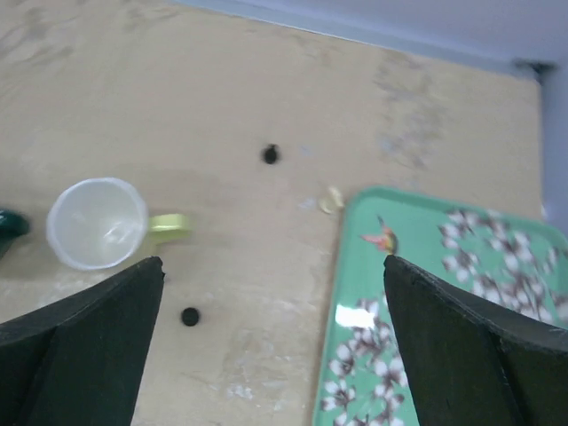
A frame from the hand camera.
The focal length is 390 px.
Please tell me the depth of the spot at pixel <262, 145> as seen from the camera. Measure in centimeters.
47.7cm.

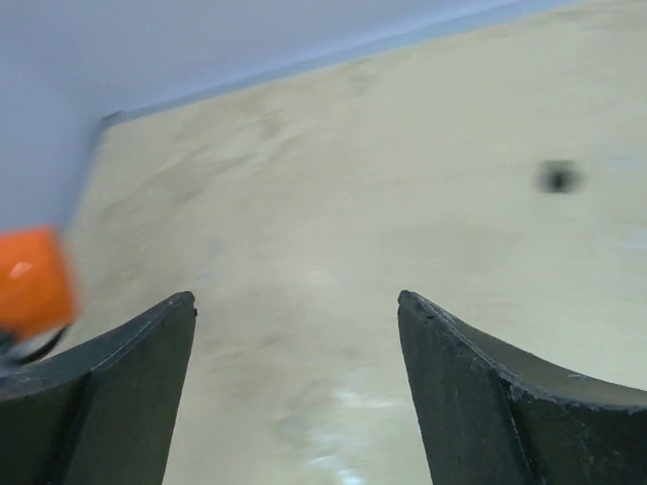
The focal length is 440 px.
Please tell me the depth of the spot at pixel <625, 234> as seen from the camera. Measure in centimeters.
34.2cm.

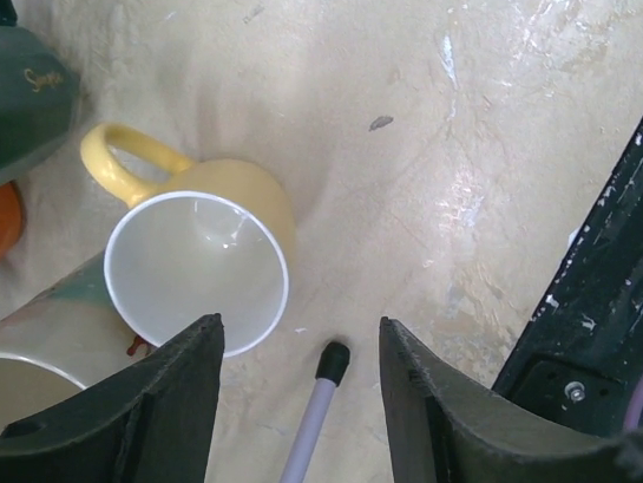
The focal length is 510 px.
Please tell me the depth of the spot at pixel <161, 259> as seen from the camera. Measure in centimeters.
25.7cm.

